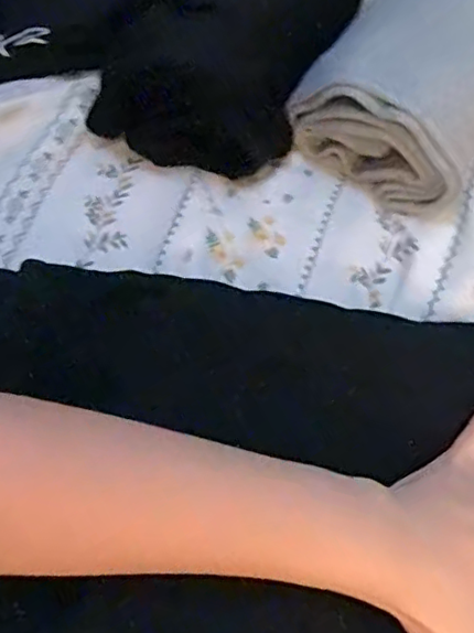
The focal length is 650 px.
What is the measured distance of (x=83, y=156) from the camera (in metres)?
0.462

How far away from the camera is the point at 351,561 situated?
301mm

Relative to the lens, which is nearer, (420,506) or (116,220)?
(420,506)

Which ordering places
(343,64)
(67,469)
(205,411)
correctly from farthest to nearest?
(343,64) > (205,411) > (67,469)

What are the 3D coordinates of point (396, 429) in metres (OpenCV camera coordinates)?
(0.087, 0.061, 0.363)

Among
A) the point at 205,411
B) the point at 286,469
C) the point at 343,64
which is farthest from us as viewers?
the point at 343,64

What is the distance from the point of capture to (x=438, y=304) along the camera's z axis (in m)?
0.415

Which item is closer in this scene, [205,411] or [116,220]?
[205,411]

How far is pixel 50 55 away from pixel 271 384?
0.314m

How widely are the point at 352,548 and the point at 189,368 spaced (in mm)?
121

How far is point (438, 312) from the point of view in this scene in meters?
0.413

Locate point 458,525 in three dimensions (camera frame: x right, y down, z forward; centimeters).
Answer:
(10.5, 9.8, 31.9)

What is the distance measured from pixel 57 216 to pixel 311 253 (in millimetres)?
174

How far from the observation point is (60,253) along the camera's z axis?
425 mm

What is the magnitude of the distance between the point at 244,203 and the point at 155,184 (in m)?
0.065

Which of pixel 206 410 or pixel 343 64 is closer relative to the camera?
pixel 206 410

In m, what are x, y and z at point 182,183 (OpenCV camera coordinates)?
(-0.039, -0.095, 0.454)

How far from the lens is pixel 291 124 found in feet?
1.511

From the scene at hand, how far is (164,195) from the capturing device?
44.9cm

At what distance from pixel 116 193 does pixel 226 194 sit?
0.255 ft

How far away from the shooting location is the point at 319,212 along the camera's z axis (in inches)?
17.61

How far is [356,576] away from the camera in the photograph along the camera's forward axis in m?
0.302

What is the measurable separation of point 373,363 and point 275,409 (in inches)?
2.63
